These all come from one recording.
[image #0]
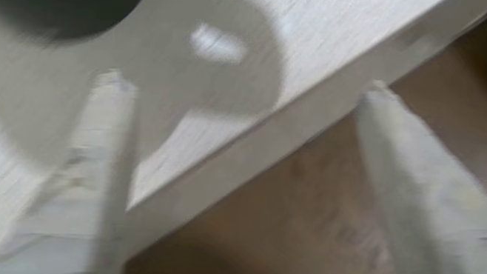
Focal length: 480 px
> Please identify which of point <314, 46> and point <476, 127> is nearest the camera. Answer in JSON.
{"result": "point <314, 46>"}
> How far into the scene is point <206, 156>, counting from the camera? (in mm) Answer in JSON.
{"result_mm": 281}
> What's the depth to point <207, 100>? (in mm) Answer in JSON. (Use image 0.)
{"result_mm": 283}
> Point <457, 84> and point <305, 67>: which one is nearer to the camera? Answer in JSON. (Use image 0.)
{"result": "point <305, 67>"}
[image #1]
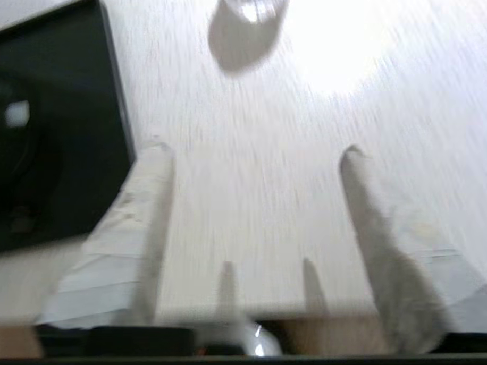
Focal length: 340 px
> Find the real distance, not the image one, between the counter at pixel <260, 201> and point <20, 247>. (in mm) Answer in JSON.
{"result_mm": 268}
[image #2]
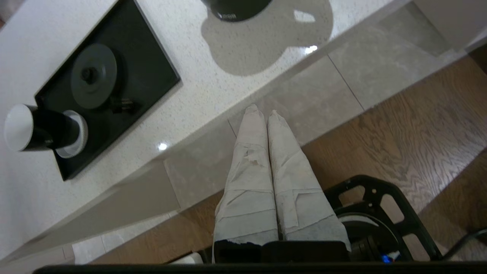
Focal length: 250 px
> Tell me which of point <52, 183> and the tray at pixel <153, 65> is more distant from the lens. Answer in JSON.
{"result": "point <52, 183>"}
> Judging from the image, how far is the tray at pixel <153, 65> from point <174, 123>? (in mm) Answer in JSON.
{"result_mm": 121}
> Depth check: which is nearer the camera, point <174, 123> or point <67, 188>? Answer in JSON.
{"result": "point <174, 123>"}
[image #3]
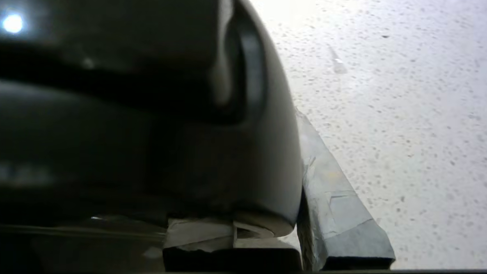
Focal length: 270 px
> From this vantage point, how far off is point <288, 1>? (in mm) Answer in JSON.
{"result_mm": 273}
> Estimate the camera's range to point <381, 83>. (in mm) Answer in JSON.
{"result_mm": 237}
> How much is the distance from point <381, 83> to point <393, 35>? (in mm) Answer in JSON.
{"result_mm": 55}
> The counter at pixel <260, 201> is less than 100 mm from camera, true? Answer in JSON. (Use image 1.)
{"result": false}
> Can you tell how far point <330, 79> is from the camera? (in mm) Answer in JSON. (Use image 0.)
{"result_mm": 286}
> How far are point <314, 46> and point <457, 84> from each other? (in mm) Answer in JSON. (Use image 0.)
{"result_mm": 981}
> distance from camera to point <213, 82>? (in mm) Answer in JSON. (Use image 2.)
{"result_mm": 391}
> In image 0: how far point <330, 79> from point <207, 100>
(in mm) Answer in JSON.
{"result_mm": 74}
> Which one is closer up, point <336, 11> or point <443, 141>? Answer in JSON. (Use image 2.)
{"result": "point <336, 11>"}
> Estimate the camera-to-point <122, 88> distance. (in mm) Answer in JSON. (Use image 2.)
{"result_mm": 471}
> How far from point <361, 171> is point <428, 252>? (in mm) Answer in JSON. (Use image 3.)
{"result_mm": 71}
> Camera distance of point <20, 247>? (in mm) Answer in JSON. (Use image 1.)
{"result_mm": 357}
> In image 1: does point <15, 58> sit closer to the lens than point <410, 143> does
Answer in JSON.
{"result": false}
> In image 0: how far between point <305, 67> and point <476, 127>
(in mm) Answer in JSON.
{"result_mm": 997}
